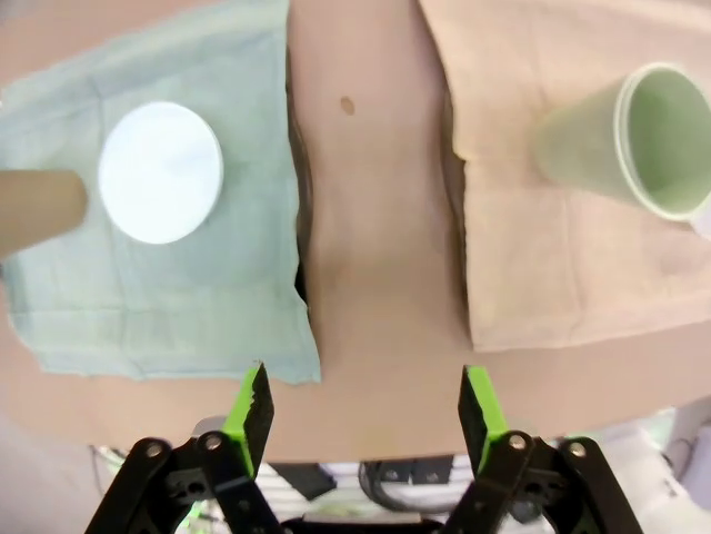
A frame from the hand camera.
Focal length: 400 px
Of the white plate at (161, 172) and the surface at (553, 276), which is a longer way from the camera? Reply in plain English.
The surface at (553, 276), I'd say.
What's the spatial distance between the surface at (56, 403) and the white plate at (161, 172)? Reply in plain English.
About 39 centimetres.
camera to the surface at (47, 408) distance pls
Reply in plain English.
About 43 centimetres from the camera.
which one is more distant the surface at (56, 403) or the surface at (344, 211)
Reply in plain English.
My answer is the surface at (56, 403).
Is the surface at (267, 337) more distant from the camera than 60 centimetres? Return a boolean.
False
